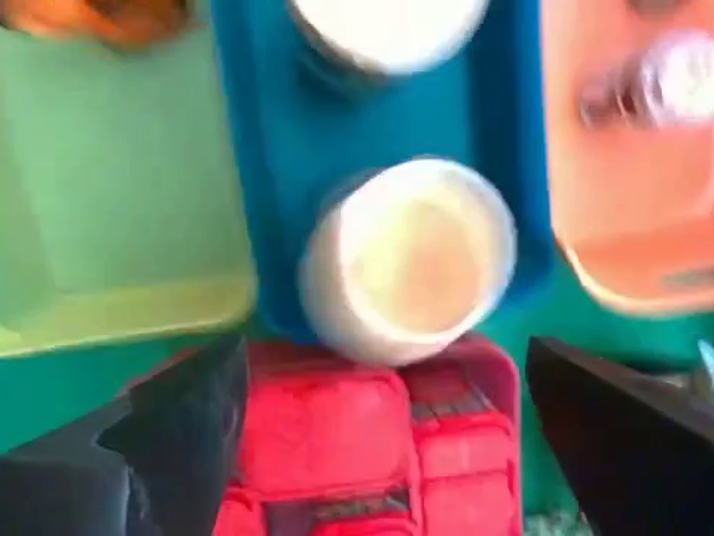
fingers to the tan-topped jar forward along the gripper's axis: 1.7 inches
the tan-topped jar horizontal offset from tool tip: right by 0.3 inches
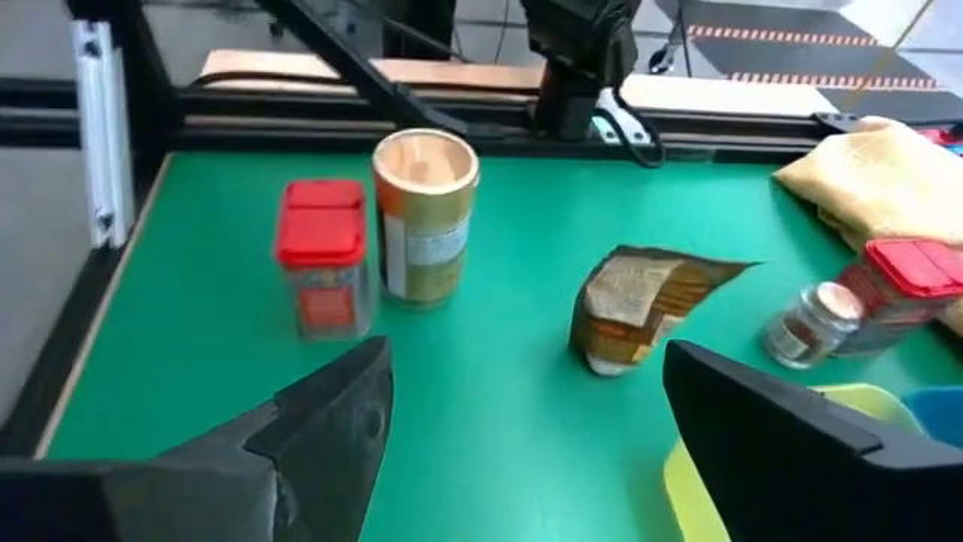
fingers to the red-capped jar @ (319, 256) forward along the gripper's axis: 6.4 inches
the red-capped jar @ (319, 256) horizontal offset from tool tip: left by 4.1 inches
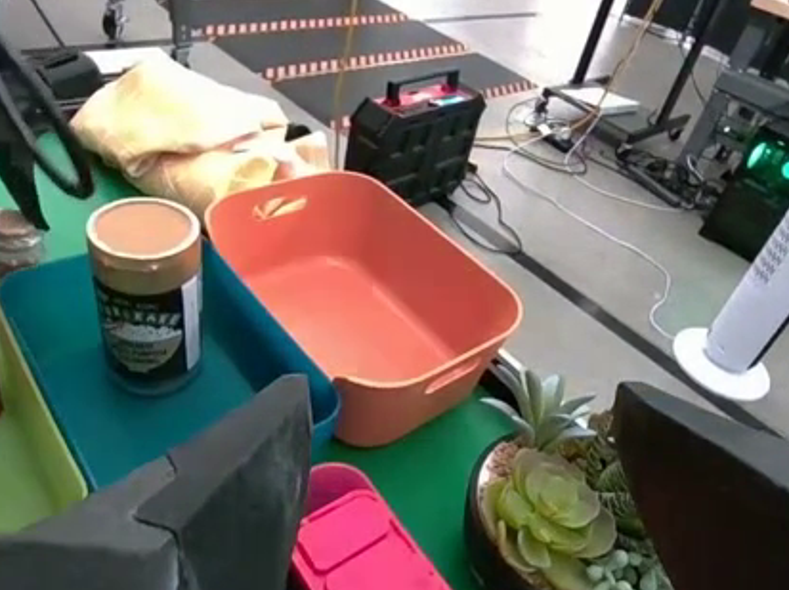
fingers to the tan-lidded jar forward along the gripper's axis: 8.4 inches
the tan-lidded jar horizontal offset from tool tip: left by 6.0 inches
